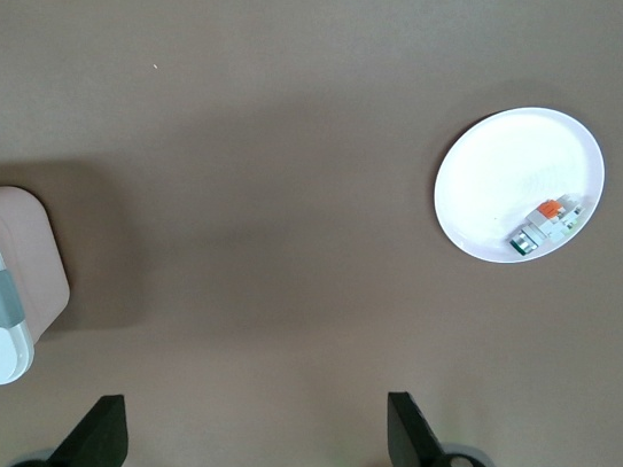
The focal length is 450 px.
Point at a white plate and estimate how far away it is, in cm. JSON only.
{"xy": [524, 157], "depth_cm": 50.8}
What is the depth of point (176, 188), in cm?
57.5
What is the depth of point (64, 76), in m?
0.534
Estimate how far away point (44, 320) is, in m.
0.570
